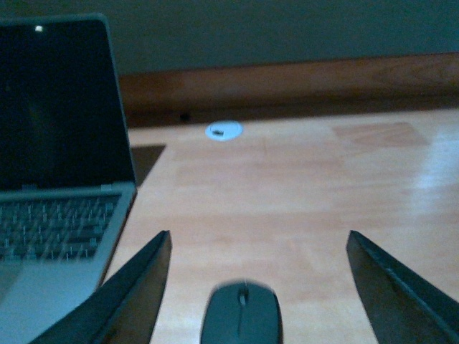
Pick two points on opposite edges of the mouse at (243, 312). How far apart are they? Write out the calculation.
Physical size ≈ 5.8 cm
Edges: (206, 312), (280, 312)
Size in pixels = 280 − 206 = 74 px
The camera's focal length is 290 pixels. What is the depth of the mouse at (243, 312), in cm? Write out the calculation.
Distance from the camera = focal length × physical size ÷ size in pixels = 290 × 5.8 ÷ 74 = 22.7 cm
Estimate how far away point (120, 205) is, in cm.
35.7
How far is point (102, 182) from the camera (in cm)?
39.3
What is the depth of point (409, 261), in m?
0.268
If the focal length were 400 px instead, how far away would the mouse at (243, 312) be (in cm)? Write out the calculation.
Distance from the camera = focal length × physical size ÷ size in pixels = 400 × 5.8 ÷ 74 = 31.4 cm
